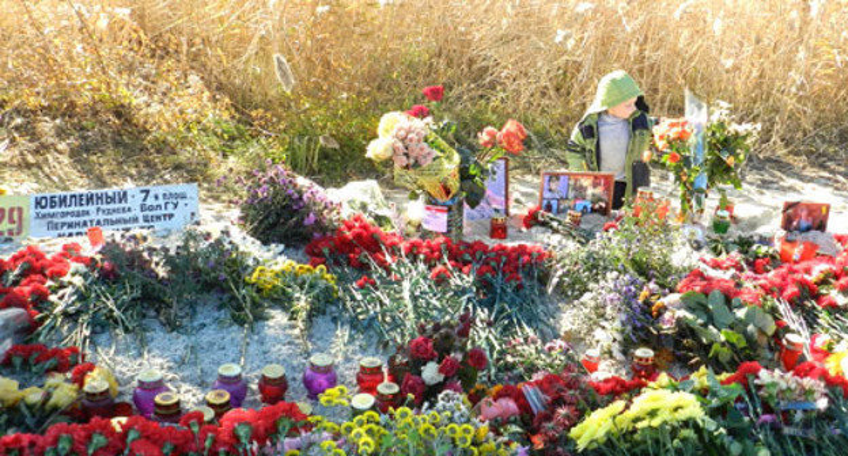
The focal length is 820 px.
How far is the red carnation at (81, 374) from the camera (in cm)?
277.3
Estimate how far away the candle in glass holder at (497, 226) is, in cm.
468.4
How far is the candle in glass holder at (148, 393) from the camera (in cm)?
275.0
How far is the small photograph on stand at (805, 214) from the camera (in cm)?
443.0
